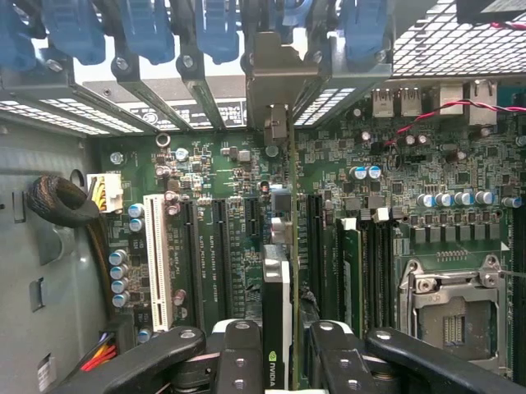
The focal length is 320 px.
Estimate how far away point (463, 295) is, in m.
0.22
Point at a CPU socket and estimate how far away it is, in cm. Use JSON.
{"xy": [452, 304], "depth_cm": 22.1}
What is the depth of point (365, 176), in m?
0.21
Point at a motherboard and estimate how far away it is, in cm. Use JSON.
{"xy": [205, 205], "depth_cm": 21.3}
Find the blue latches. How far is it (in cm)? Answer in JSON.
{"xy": [148, 33], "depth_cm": 8.7}
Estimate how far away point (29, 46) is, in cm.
9.3
